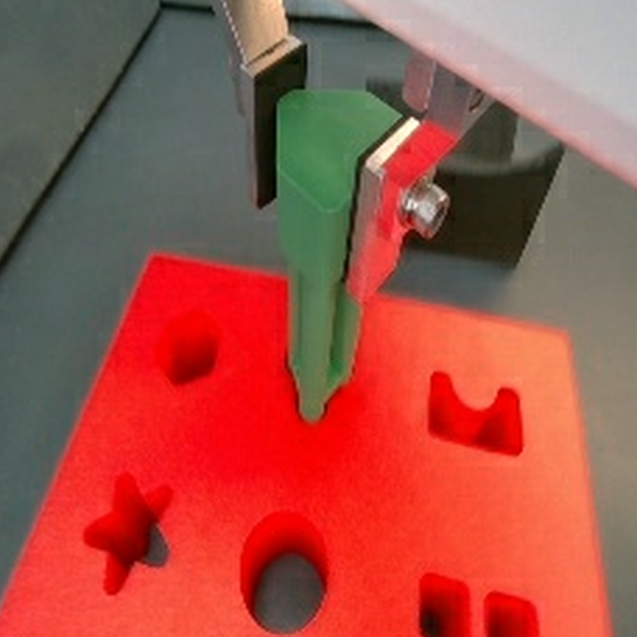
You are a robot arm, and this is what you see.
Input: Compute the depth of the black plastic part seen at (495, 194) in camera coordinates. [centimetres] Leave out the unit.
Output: 27.1
